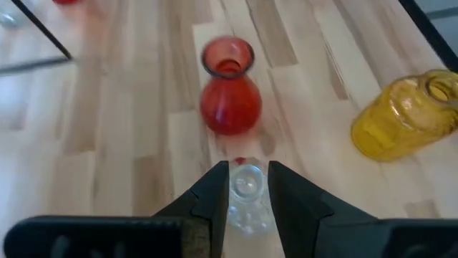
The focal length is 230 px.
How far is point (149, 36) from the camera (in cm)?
34.2
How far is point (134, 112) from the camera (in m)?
0.287
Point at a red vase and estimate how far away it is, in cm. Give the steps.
Location: (231, 103)
Endpoints: (231, 36), (231, 134)
Apparent span = 134 - 36 = 98 px
True span ≈ 9.9 cm
Distance = focal length * true span / apparent span = 230 * 9.9 / 98 = 23.2 cm
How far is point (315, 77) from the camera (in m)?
0.300
